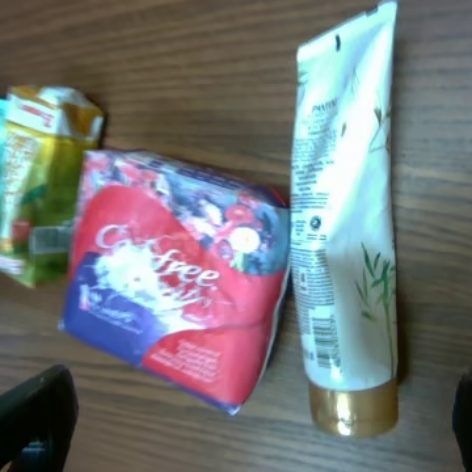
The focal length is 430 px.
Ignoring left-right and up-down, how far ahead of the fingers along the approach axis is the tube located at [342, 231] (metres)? 0.120 metres from the fingertips.
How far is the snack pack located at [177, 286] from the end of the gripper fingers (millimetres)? 135 millimetres.
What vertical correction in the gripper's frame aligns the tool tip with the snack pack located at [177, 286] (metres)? You'd move 0.046 metres down.
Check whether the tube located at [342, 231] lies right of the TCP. yep
